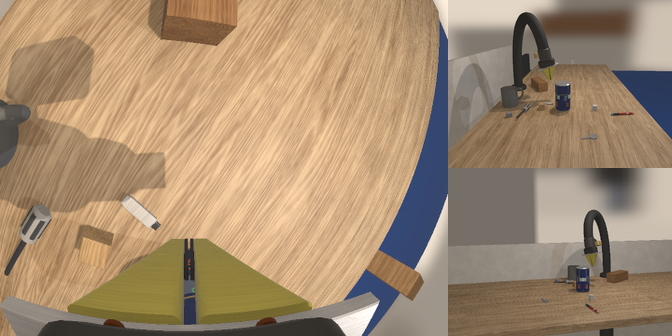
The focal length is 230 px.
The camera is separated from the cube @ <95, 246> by 17.1 cm.
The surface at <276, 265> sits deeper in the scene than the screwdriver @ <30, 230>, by 12.8 cm.
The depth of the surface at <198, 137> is 21.3 cm.
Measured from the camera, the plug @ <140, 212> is 20.1 cm away.
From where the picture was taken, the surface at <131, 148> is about 19.4 cm away.
